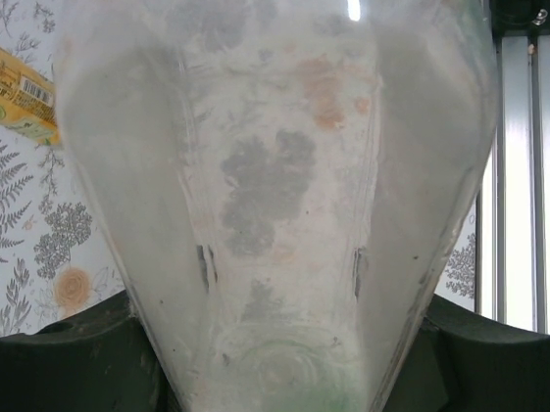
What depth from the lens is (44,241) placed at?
408 millimetres

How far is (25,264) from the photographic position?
1.337 feet

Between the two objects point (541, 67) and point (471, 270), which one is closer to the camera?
point (471, 270)

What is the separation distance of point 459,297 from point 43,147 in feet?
1.495

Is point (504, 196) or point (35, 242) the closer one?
point (504, 196)

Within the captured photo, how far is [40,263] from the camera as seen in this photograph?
40.4cm

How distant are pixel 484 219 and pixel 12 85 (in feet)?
1.396

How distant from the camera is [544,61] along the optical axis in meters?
0.344

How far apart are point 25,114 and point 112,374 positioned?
37.0 cm

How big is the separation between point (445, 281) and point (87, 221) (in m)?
0.353

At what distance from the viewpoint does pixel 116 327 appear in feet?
0.237

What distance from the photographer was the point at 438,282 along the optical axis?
0.322 m

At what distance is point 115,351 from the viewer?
0.231ft

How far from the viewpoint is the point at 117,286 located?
38.1 cm

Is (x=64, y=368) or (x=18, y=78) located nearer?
(x=64, y=368)

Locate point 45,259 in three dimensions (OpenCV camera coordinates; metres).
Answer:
(-0.243, 0.057, 0.404)

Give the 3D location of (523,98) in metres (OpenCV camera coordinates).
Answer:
(0.223, -0.097, 0.341)
